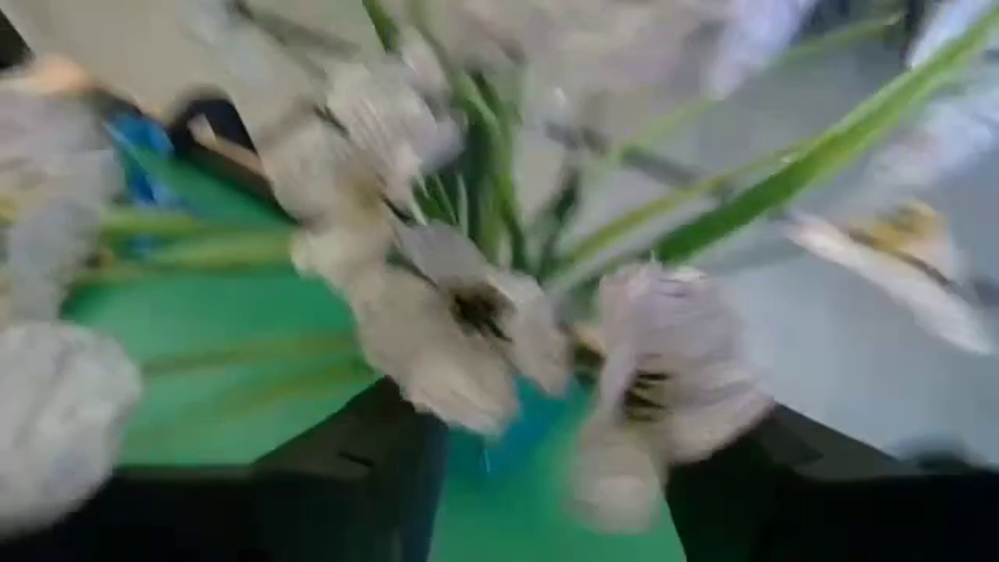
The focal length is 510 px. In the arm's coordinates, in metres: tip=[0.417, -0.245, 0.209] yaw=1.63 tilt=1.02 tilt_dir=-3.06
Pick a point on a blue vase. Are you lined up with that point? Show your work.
Blue vase: at (523, 430)
Where the gripper would land if lowered straight down: (530, 550)
Gap right in the image ~ -0.002 m
Gap up in the image ~ 0.068 m
Image right, in the arm's axes = (cos(yaw), sin(yaw)) = (cos(1.63), sin(1.63)) = (-0.059, 0.998)
Image up, in the arm's axes = (-sin(yaw), cos(yaw)) = (-0.998, -0.059)
Move = gap right * image right + gap up * image up = -0.002 * (-0.059, 0.998) + 0.068 * (-0.998, -0.059) = (-0.068, -0.006) m
Target = tip + move = (0.417, -0.245) + (-0.068, -0.006) = (0.349, -0.251) m
Distance to move = sqrt((-0.068)**2 + (-0.006)**2) = 0.068 m
Lined up (within 0.02 m)? 0.068 >= 0.02, so no
